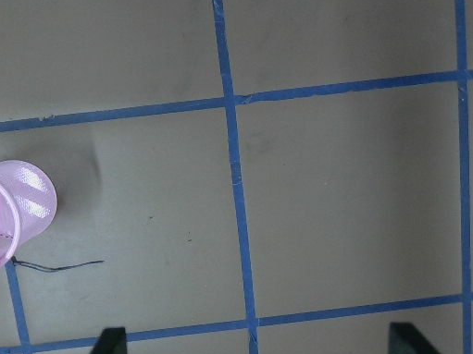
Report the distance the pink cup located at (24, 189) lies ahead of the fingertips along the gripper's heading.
22.9 cm
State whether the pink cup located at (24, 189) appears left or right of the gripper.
left
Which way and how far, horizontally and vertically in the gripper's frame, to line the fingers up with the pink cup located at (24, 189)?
left 19.0 cm and up 2.4 cm
